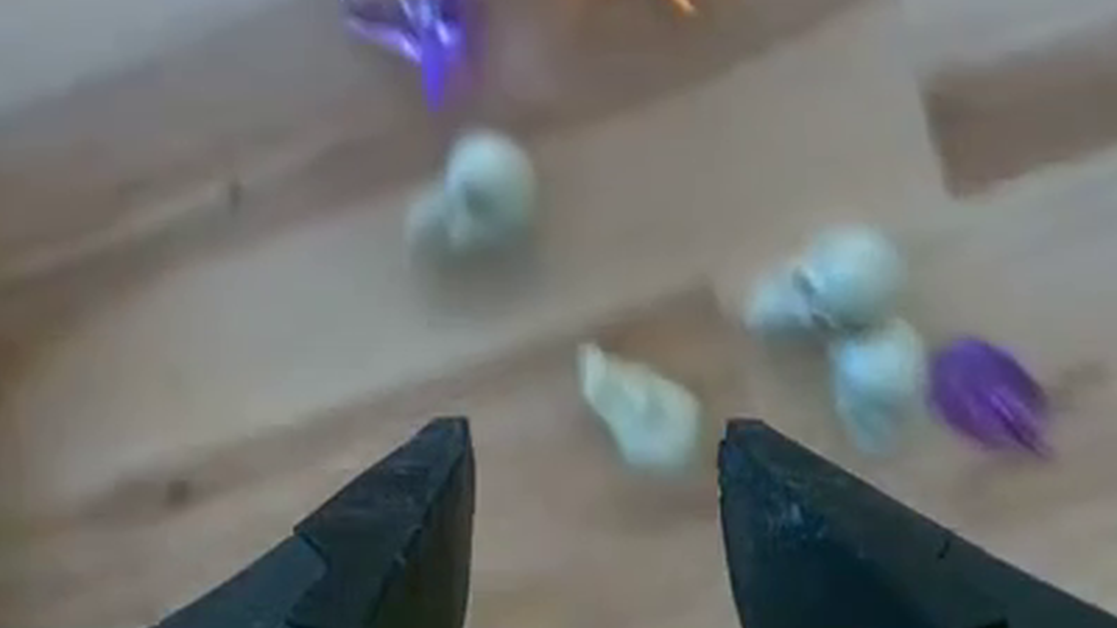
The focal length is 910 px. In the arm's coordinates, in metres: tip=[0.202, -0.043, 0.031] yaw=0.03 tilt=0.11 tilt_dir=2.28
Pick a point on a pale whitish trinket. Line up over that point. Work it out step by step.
Pale whitish trinket: at (649, 411)
Where the gripper would land: (602, 349)
Gap right in the picture ~ 0.009 m
Gap up in the picture ~ -0.011 m
Picture right, in the arm's axes = (cos(yaw), sin(yaw)) = (cos(0.03), sin(0.03)) = (1.000, 0.030)
Picture up, in the arm's axes = (-sin(yaw), cos(yaw)) = (-0.030, 1.000)
Move = gap right * picture right + gap up * picture up = 0.009 * (1.000, 0.030) + (-0.011) * (-0.030, 1.000) = (0.009, -0.011) m
New position = tip + move = (0.202, -0.043) + (0.009, -0.011) = (0.211, -0.054) m
Distance to move = sqrt(0.009**2 + (-0.011)**2) = 0.014 m
Lined up before moving (within 0.02 m)? 0.014 < 0.02, so yes
